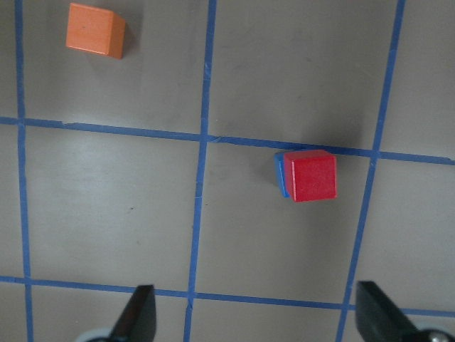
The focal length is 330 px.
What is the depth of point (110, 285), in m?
0.495
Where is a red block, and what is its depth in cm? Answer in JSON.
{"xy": [310, 170], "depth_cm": 36.1}
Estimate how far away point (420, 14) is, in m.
0.418
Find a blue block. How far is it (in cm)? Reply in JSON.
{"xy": [279, 157], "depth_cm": 42.8}
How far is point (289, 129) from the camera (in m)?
0.448
